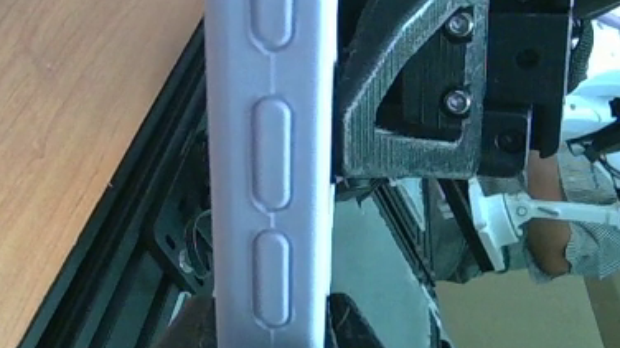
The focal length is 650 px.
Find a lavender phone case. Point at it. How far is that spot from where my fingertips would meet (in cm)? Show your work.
Where the fingertips would meet: at (267, 333), depth ≈ 9.5 cm
Lavender phone case: at (264, 30), depth ≈ 6.0 cm
Forward = object depth - fingertip depth = 6.0 - 9.5 = -3.5 cm
Right of the fingertips ≈ -0.1 cm
Down from the fingertips ≈ -4.1 cm
Straight-line distance = sqrt(forward^2 + right^2 + down^2) = sqrt((-3.5)^2 + (-0.1)^2 + (-4.1)^2) = 5.4 cm
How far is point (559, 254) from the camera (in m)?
1.44
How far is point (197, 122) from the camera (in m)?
0.49
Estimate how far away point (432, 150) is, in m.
0.16
